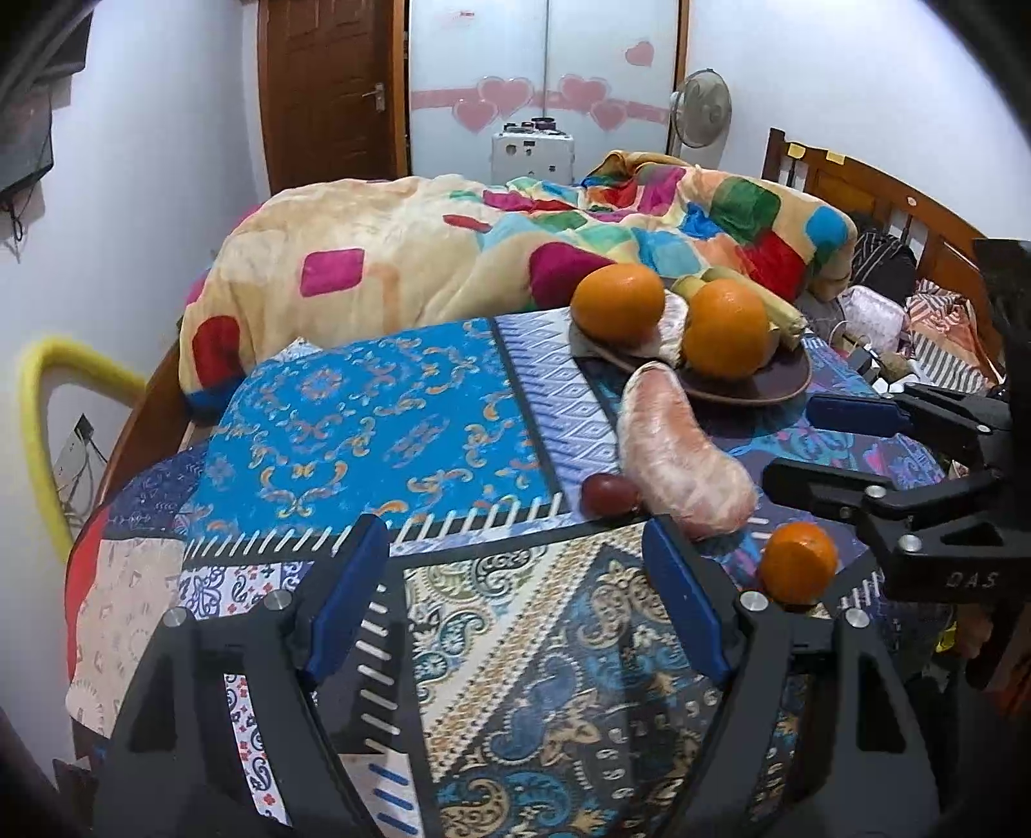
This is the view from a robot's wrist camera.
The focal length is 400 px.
**Which of the fan or the peeled pomelo segment would a ball rolled straight from the camera at constant speed take longer to hit, if aimed at each in turn?
Options: the fan | the peeled pomelo segment**
the fan

**Moving straight at a fixed speed, which of the peeled pomelo segment or the fan would take the camera more seconds to touch?
Options: the fan | the peeled pomelo segment**
the fan

**If someone blew on the fan from the side facing the middle of the photo, which way would it drift in the image, right or left?
Options: left | right**
right

